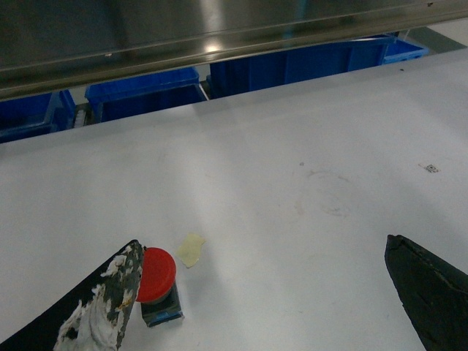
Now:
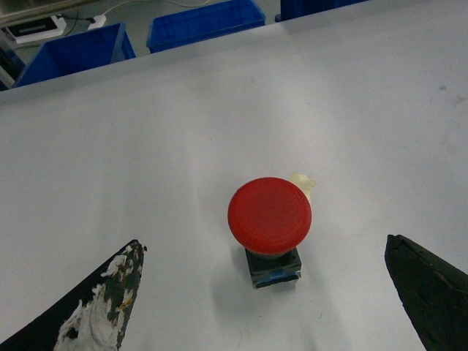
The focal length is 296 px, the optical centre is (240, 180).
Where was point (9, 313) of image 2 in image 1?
out of view
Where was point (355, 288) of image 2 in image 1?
[224, 320]
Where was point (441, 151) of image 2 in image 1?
[295, 213]
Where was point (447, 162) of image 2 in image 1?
[298, 222]
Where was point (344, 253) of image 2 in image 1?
[220, 294]
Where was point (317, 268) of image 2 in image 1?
[199, 307]
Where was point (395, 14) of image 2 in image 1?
[278, 102]
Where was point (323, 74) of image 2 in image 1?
[220, 151]
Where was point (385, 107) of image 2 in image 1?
[261, 178]
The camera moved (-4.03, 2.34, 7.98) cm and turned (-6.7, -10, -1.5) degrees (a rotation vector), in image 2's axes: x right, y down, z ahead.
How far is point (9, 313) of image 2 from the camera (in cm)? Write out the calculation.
Same point in image 1: out of view, so can't triangulate
Depth by eye ≈ 19.0 cm
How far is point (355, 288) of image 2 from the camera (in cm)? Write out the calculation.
Same point in image 1: (224, 320)
Lens distortion: small
Corrected for the turn = (224, 320) rotated by (6.7, 10, 1.5) degrees = (272, 280)
Shift in x = 272 − 355 = -83 px
Pixels from centre = 272 − 240 = 32 px
Depth = (focal length × move right − pixels from centre × move ahead) / shift = (296 × (-4.03) − 32 × 7.98) / (-83) = (-1192.88 − 255.36) / (-83) = -1448.24 / (-83) = 17.4 cm
